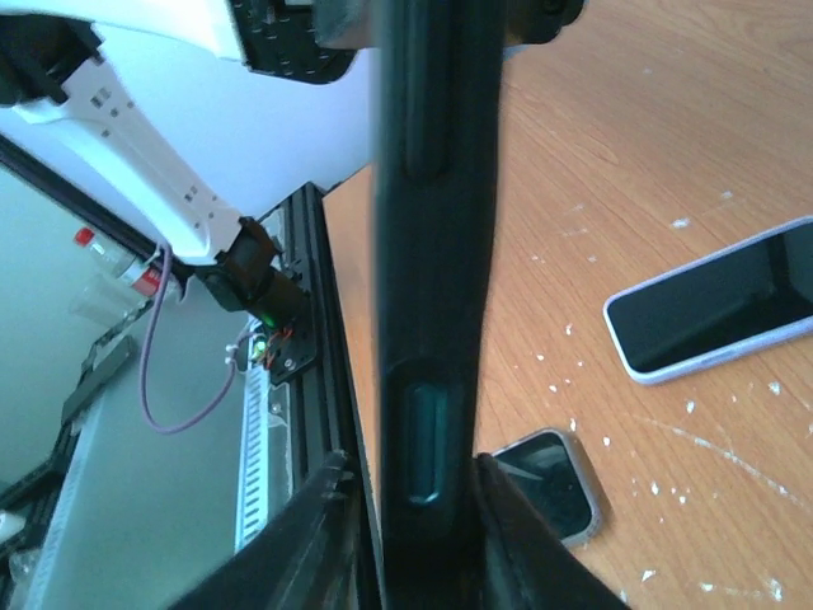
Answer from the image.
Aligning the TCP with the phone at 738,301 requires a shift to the right.
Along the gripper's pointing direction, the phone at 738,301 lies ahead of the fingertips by 216 millimetres.
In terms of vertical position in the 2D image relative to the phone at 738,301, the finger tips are further down.
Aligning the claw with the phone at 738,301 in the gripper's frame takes 211 millimetres right and 74 millimetres down.
